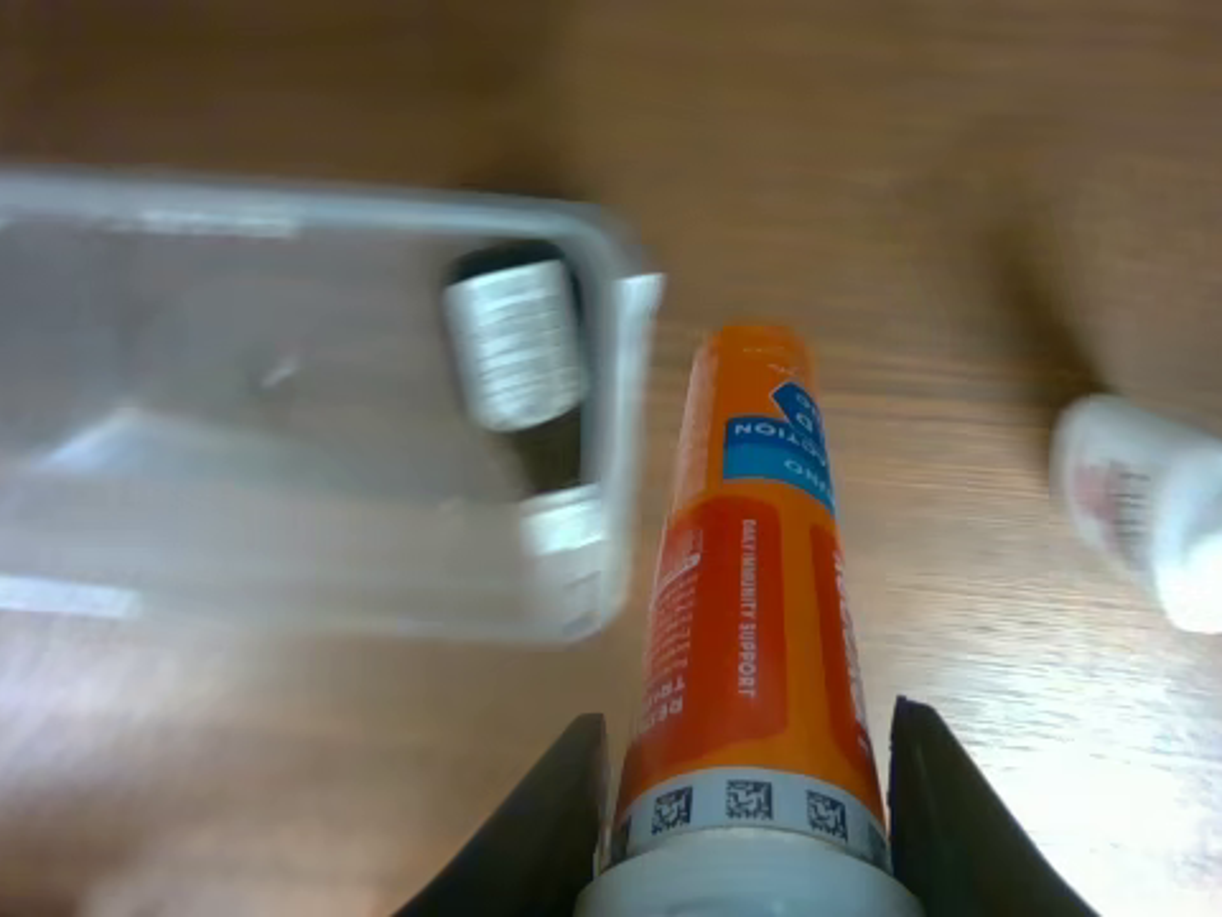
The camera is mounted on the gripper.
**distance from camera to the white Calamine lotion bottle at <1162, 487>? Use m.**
0.250 m.

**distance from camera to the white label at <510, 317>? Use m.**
0.292 m.

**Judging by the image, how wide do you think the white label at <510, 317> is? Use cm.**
4.2 cm.

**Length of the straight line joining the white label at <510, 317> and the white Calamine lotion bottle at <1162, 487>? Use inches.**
8.7 in.

